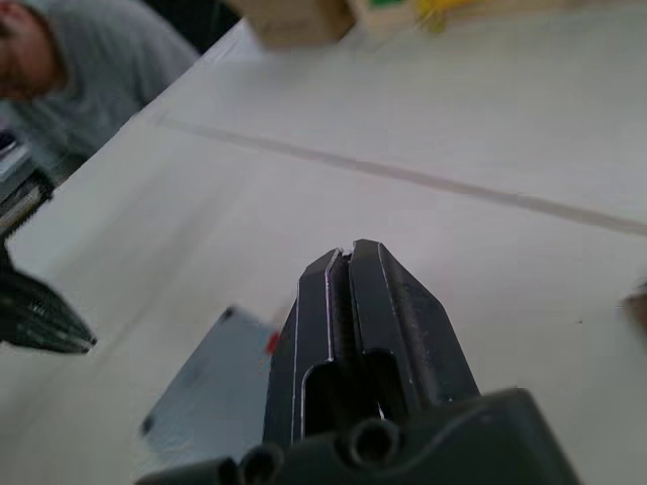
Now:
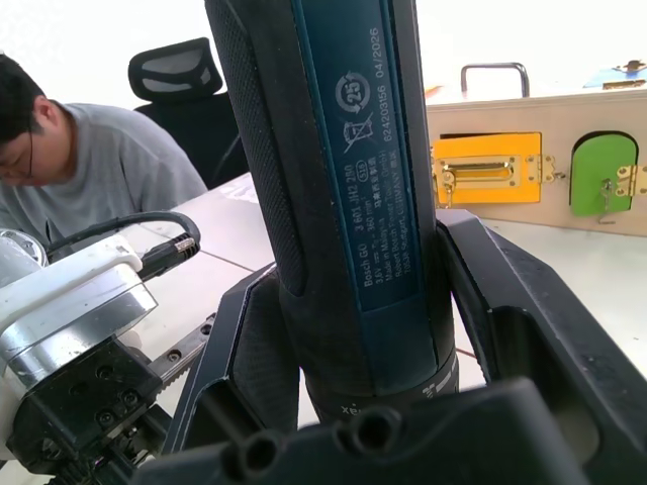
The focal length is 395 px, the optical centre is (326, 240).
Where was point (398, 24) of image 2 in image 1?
out of view
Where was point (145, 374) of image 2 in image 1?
moved
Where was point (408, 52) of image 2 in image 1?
out of view
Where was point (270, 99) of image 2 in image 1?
moved
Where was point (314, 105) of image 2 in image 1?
out of view
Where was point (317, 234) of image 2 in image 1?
moved
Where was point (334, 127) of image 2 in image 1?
out of view
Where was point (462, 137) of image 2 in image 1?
out of view
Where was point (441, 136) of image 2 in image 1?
out of view
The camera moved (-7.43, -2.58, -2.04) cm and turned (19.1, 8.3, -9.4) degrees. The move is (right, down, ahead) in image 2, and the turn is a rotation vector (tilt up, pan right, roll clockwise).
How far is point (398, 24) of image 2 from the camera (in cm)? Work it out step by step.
Same point in image 1: out of view, so can't triangulate
Estimated depth: about 6.2 cm
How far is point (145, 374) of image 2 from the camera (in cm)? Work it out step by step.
Same point in image 1: it moved, so can't triangulate
Estimated depth: about 14.3 cm
